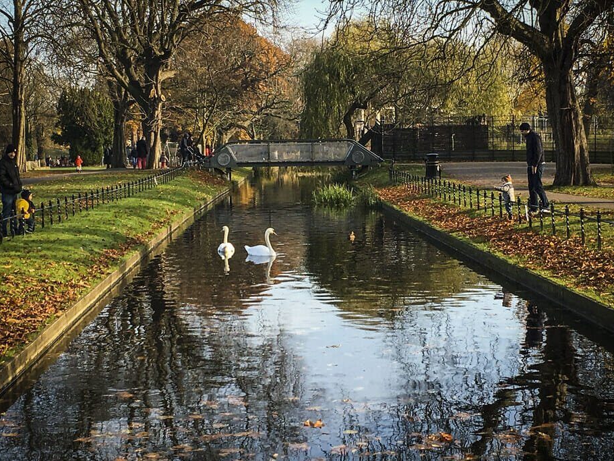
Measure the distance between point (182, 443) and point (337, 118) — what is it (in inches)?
2053

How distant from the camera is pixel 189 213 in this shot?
33.5m

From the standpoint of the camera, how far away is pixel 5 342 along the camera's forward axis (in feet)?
38.9

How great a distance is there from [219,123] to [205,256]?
155 ft

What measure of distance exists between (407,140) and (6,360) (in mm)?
56643

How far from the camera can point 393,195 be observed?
130 ft

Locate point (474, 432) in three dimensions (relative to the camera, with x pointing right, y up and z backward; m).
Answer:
(1.38, -1.66, -8.29)

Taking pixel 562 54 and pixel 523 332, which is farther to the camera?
pixel 562 54

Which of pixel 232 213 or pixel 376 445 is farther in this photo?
pixel 232 213

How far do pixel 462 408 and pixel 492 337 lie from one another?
11.2 ft

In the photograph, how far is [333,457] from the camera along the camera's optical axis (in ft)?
25.2

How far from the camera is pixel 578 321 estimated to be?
13541mm

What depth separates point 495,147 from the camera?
66080mm

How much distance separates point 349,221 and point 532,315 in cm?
1689

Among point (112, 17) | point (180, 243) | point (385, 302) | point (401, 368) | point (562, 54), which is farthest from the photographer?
point (112, 17)

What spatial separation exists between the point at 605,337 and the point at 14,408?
706cm

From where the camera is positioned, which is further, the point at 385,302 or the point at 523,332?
the point at 385,302

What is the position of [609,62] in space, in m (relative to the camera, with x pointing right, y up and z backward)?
(10.77, 5.98, -35.87)

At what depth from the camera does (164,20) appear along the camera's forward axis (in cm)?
5068

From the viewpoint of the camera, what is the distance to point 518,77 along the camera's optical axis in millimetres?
36722

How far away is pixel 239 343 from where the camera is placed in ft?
40.1

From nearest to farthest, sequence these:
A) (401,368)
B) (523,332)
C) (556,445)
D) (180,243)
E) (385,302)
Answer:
(556,445), (401,368), (523,332), (385,302), (180,243)

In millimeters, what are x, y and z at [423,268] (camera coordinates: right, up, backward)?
(2235, -723, -19320)
